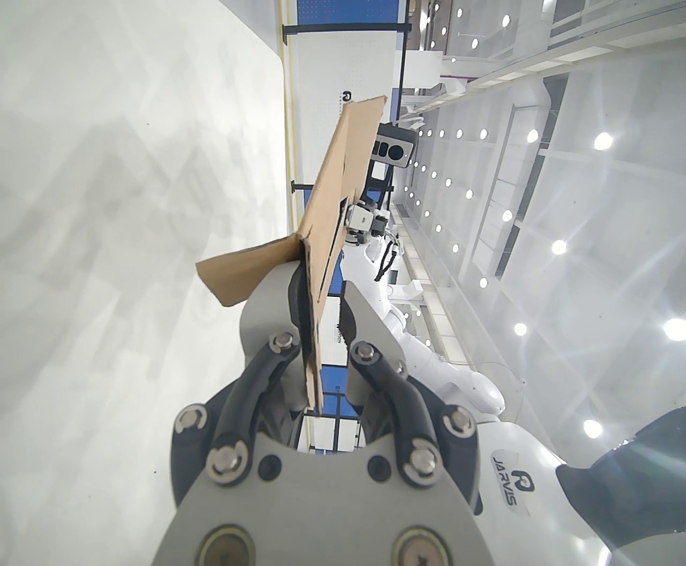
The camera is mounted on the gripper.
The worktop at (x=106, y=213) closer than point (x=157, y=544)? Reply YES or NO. YES
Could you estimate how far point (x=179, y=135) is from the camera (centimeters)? 23.5
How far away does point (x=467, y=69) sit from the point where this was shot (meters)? 4.248
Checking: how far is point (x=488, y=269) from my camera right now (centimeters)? 501.5
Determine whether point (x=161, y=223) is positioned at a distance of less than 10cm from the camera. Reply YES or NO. NO
